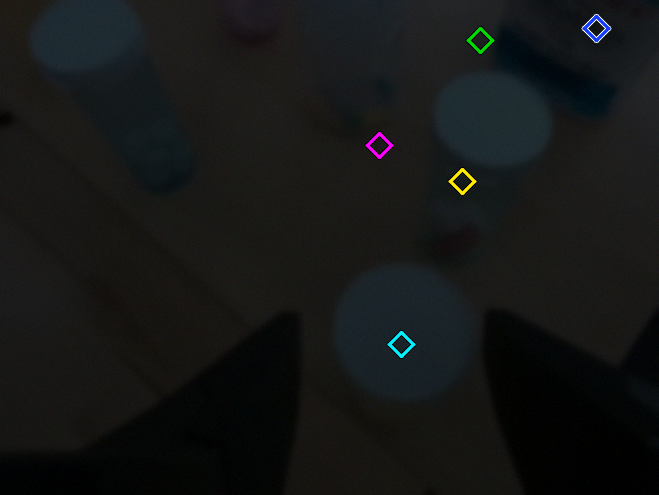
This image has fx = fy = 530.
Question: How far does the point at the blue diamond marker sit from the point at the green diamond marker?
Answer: about 5.8 cm

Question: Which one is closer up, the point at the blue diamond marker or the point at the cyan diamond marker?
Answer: the point at the cyan diamond marker

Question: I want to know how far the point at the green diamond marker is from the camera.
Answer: about 20.5 cm

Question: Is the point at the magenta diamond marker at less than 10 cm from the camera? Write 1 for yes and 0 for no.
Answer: 0

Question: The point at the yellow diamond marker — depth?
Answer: about 11.9 cm

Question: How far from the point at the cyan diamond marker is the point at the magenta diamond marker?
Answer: about 10.6 cm

